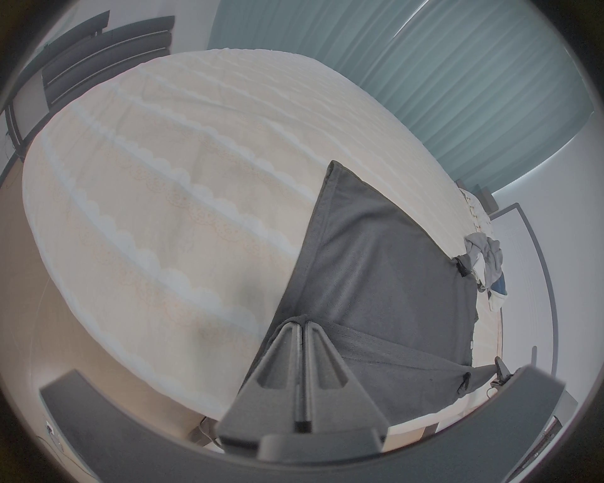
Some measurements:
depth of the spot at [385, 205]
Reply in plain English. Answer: In camera coordinates, the spot at [385, 205] has a depth of 247 mm.
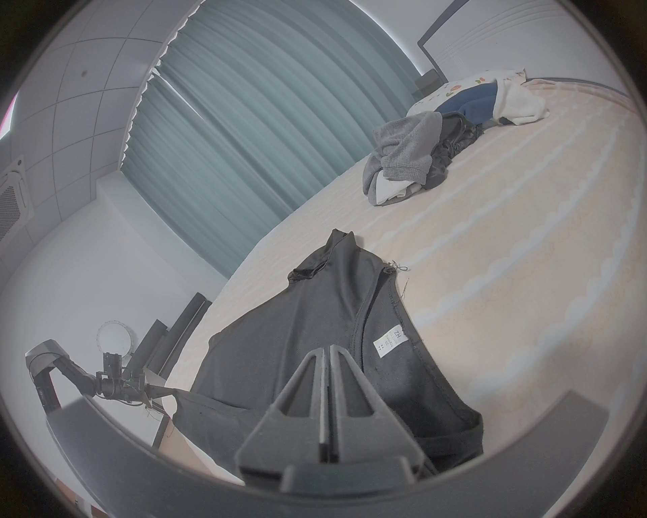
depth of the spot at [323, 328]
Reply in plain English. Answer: In camera coordinates, the spot at [323, 328] has a depth of 217 mm.
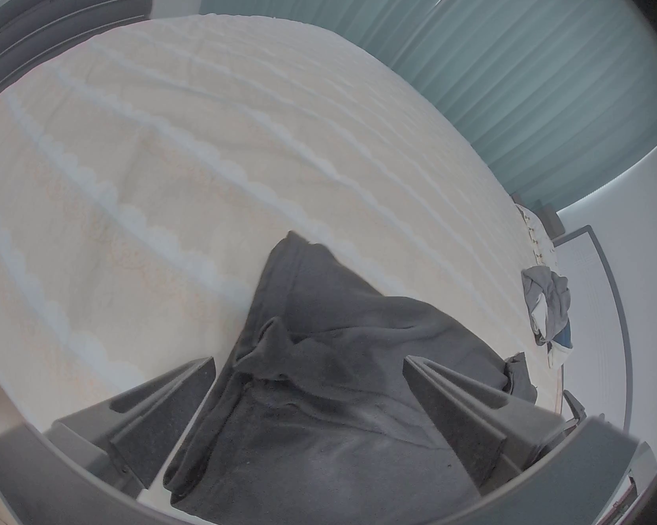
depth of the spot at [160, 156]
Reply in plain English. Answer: In camera coordinates, the spot at [160, 156] has a depth of 115 mm.
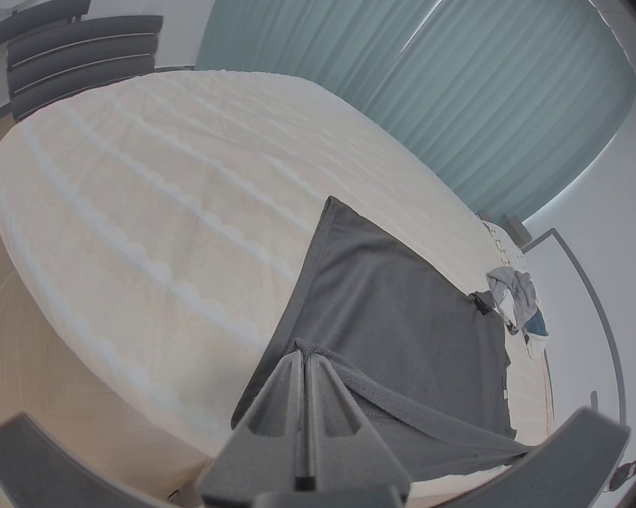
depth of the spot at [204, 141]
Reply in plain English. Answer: In camera coordinates, the spot at [204, 141] has a depth of 253 mm.
